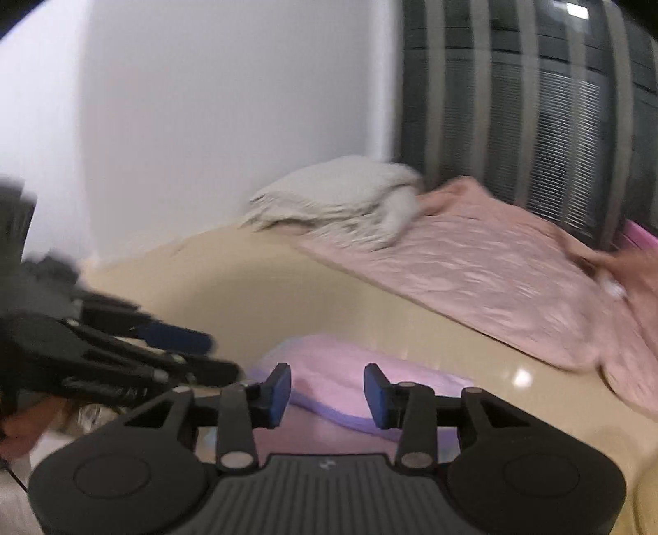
(1) Point [147, 420] is it farther from camera than point [520, 168]?
Solution: no
(2) distance point [163, 413] and point [470, 273]
Measure in centimetres. Number only.
Solution: 44.3
(3) Is point [199, 272] more remote from the camera than point [163, 413]?
Solution: yes
(4) camera to point [536, 315] distance pls
Measure in centimetres. Number only.
Solution: 32.4
(5) Compute the norm of the vector from point [147, 420] to point [413, 439]. Measure in centimetres. Number only.
Solution: 7.1
(6) What's the distance from my viewpoint to point [470, 273] in centimetres? Number only.
Solution: 42.7
(7) Q: distance between point [520, 168] and point [536, 315] in centimetres? Number only.
Solution: 52.3
(8) How far is point [413, 439] from where the picture was taken in centimetres? Number only.
Solution: 6.4
